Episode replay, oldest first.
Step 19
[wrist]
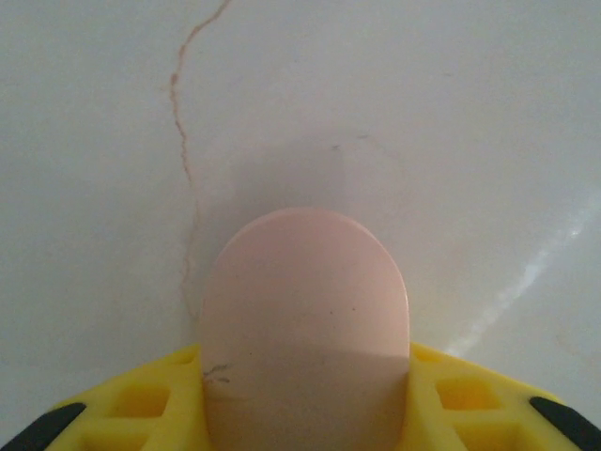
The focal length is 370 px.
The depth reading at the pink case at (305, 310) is 6.7 cm.
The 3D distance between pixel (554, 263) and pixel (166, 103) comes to 11.4 cm.
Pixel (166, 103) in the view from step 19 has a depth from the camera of 9.5 cm.
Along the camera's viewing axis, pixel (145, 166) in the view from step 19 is 9.6 cm out.
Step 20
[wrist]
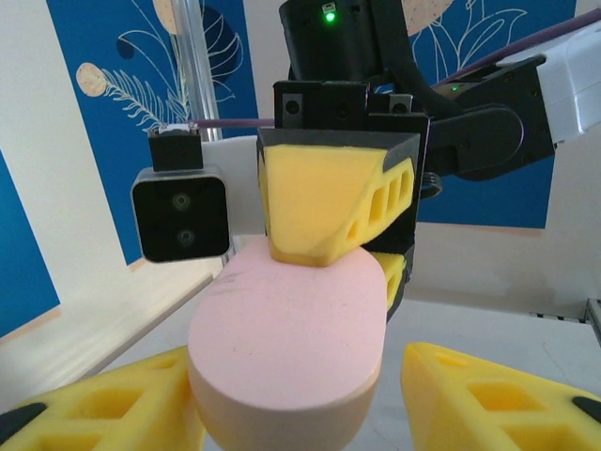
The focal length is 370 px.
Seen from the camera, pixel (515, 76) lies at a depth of 20.2 cm.
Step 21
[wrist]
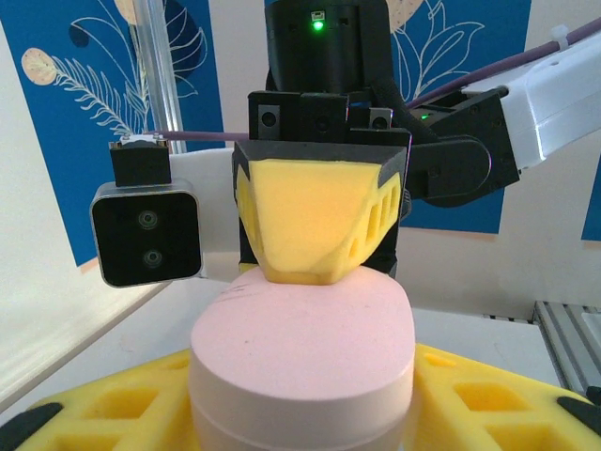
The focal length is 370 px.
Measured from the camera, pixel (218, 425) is 5.7 cm away.
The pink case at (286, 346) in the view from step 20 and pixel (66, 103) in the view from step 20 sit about 61.9 cm from each other.
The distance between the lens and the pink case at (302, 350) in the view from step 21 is 6.1 cm.
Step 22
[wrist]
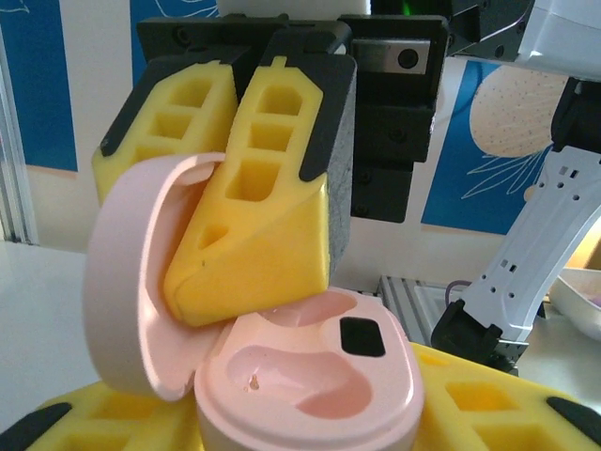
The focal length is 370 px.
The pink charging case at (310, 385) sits 6.6 cm from the camera.
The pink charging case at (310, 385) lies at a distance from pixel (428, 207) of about 66.4 cm.
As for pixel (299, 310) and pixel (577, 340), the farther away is pixel (577, 340).
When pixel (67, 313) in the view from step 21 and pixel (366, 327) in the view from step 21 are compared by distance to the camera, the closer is pixel (366, 327) in the view from step 21.
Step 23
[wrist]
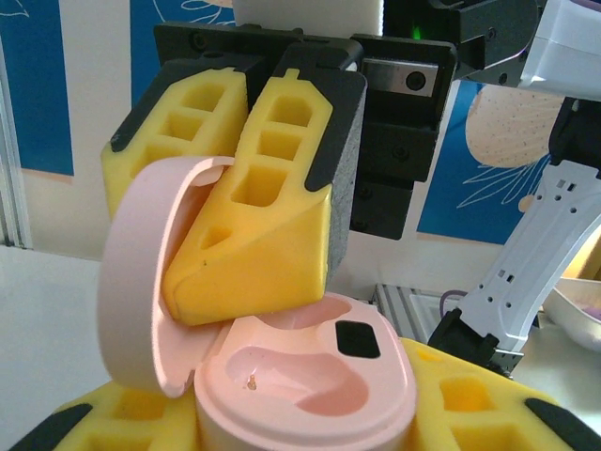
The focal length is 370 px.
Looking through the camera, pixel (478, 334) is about 38.5 cm away.
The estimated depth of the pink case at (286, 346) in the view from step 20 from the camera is 6.8 cm.
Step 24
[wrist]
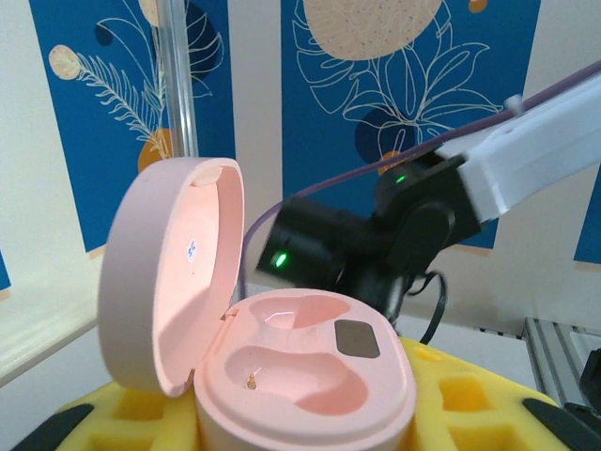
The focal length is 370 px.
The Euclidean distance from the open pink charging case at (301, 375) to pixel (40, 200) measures 63.6 cm.
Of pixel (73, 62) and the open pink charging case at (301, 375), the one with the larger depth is pixel (73, 62).
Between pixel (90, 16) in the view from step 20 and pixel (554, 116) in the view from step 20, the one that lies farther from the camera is pixel (90, 16) in the view from step 20.
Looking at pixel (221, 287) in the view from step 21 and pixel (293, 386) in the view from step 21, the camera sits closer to pixel (293, 386) in the view from step 21.
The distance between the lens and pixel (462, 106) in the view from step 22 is 61.1 cm.
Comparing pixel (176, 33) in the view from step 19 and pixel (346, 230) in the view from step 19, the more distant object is pixel (176, 33) in the view from step 19.
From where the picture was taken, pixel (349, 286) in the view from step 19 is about 6.8 cm away.
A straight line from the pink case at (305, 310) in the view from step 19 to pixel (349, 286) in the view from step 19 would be 0.9 cm long.
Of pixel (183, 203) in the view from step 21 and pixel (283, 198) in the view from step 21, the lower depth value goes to pixel (283, 198) in the view from step 21.
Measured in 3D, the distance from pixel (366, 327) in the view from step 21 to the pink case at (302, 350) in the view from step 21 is 1.4 cm.
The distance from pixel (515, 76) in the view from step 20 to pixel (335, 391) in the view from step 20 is 21.1 cm.
